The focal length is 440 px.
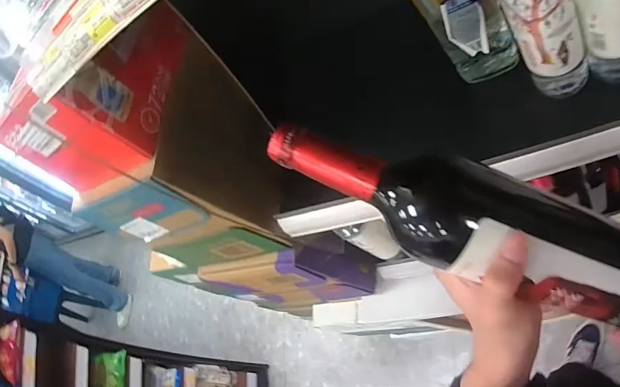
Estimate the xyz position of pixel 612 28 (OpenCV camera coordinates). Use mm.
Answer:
(259, -141, 290)

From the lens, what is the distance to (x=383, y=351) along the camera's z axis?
5.509 feet

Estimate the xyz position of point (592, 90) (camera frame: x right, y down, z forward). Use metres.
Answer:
(0.305, -0.108, 0.392)

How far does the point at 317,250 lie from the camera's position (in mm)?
687

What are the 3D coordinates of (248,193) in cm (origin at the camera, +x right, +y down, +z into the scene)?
(-8.3, 0.2, 58.4)

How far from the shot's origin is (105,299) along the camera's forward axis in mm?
3125

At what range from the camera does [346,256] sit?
73.7 cm

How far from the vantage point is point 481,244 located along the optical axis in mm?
229

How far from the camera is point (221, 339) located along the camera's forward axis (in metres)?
2.261

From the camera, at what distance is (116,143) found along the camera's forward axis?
428mm

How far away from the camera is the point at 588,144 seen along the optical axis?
352 mm

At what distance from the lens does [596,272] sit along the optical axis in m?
0.218
